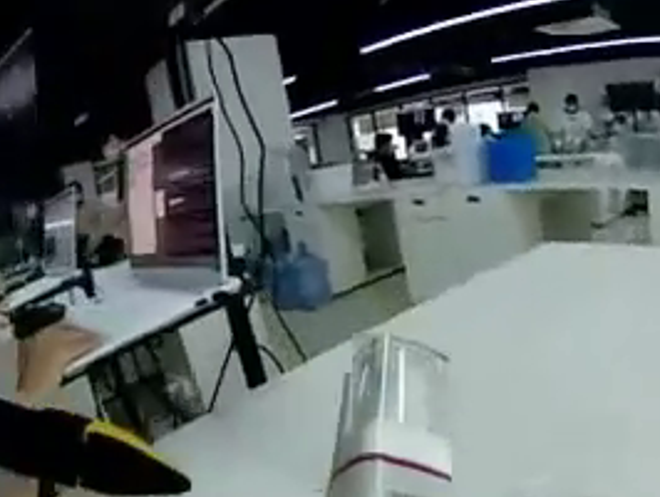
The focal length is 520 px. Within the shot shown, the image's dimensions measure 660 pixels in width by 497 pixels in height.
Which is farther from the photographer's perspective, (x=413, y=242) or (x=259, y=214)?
(x=259, y=214)

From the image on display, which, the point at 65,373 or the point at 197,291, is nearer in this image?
the point at 65,373

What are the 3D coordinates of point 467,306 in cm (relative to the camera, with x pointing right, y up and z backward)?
(21.7, -8.9, -80.3)

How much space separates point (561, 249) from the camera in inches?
42.54

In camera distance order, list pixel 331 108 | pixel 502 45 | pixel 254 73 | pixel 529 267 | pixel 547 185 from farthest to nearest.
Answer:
pixel 331 108
pixel 502 45
pixel 254 73
pixel 547 185
pixel 529 267

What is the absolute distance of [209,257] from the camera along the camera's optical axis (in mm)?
663

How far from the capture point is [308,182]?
4.061 m

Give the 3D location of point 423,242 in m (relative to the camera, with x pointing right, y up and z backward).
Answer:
(0.559, 0.044, -3.147)

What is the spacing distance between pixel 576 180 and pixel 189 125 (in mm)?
2398

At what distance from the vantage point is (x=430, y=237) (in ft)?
10.170

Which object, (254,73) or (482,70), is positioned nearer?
(254,73)

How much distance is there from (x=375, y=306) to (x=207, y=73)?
109.20 inches

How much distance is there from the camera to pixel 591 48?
198.67 inches

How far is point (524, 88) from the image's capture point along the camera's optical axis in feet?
18.035

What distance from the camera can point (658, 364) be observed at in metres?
0.472

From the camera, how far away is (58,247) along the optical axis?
1500mm

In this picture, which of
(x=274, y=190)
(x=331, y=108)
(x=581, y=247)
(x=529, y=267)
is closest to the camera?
(x=529, y=267)

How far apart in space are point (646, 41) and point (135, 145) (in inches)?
228.41

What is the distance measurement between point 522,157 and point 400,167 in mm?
1743

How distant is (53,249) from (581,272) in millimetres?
1503

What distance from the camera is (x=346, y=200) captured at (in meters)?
3.700

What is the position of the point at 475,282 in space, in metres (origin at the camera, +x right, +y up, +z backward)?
(0.269, -0.058, -0.949)

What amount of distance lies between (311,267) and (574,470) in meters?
3.515
